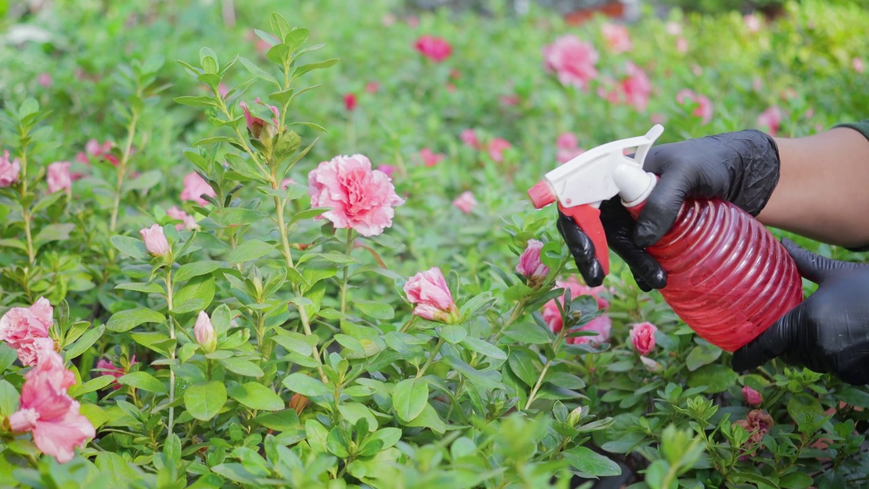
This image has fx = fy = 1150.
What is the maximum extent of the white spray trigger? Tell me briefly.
About 0.087 metres, I think.
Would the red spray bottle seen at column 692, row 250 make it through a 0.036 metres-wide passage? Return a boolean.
False
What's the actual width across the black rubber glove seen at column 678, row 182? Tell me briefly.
Best guess: 0.099 metres.
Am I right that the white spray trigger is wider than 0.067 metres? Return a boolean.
False
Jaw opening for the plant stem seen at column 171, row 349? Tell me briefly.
Roughly 0.003 metres.
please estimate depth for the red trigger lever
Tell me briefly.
Its depth is about 0.791 metres.
